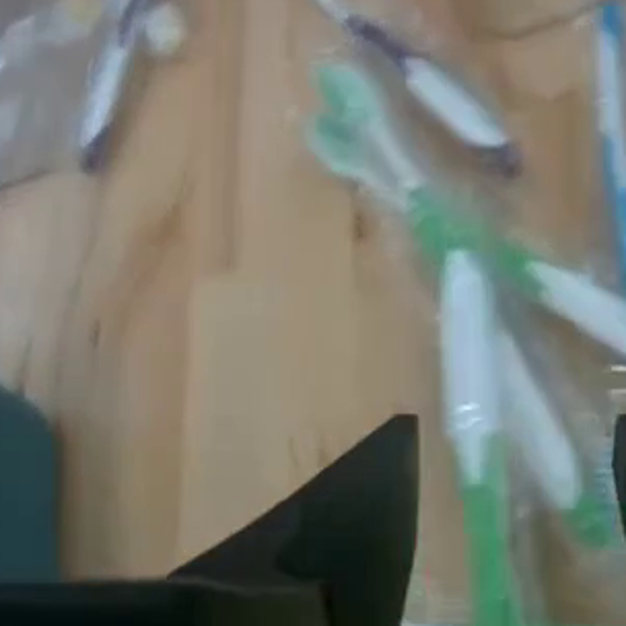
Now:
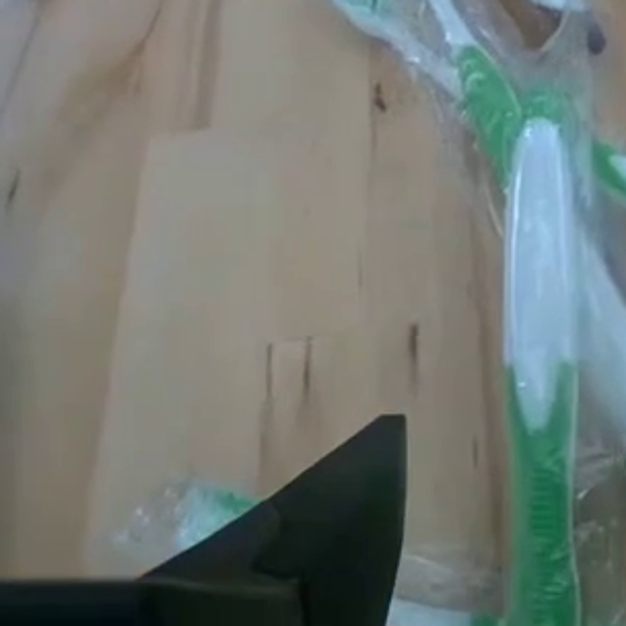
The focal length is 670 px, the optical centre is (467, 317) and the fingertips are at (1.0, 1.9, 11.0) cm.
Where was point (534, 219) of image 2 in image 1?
[464, 326]
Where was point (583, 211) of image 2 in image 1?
[501, 314]
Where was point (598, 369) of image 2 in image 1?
[519, 437]
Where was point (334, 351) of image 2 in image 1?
[340, 439]
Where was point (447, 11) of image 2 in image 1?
[398, 160]
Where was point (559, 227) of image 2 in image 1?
[482, 332]
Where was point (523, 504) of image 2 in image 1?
[471, 543]
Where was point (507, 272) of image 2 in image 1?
[447, 369]
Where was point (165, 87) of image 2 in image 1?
[200, 239]
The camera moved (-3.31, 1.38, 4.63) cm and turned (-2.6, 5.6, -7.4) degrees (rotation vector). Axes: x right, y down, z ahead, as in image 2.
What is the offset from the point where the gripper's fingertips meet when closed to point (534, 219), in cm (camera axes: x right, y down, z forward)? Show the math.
Match in image 1: (464, 326)
Lens distortion: small
Without the rotation = (464, 326) rotated by (2.6, -5.6, 7.4) degrees = (399, 291)
Parallax in x = 399 - 534 = -135 px
Pixels from centre = 399 - 467 = -68 px
Depth = (focal length * move right - pixels from centre * move ahead) / parallax = (670 * (-3.31) - (-68) * 4.63) / (-135) = (-2217.7 - (-314.84)) / (-135) = -1902.86 / (-135) = 14.1 cm
Right of the camera = (x - centre x) * depth / focal length = (534 - 467) * 14.1 / 670 = 1.4 cm
Down from the camera = (y - centre y) * depth / focal length = (219 - 317) * 14.1 / 670 = -2.1 cm
From the fingertips = (right, down, depth) - fingertips = (1.4, -2.1, 14.1) - (1.0, 1.9, 11.0) = (0.4, -4.0, 3.1) cm
Between the fingers? no
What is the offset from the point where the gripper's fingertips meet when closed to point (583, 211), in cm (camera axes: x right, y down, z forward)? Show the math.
Match in image 1: (501, 314)
Lens distortion: small
Without the rotation = (501, 314) rotated by (2.6, -5.6, 7.4) degrees = (438, 284)
Parallax in x = 438 - 583 = -145 px
Pixels from centre = 438 - 467 = -29 px
Depth = (focal length * move right - pixels from centre * move ahead) / parallax = (670 * (-3.31) - (-29) * 4.63) / (-145) = (-2217.7 - (-134.27)) / (-145) = -2083.43 / (-145) = 14.4 cm
Right of the camera = (x - centre x) * depth / focal length = (583 - 467) * 14.4 / 670 = 2.5 cm
Down from the camera = (y - centre y) * depth / focal length = (211 - 317) * 14.4 / 670 = -2.3 cm
From the fingertips = (right, down, depth) - fingertips = (2.5, -2.3, 14.4) - (1.0, 1.9, 11.0) = (1.5, -4.2, 3.4) cm
Between the fingers? no
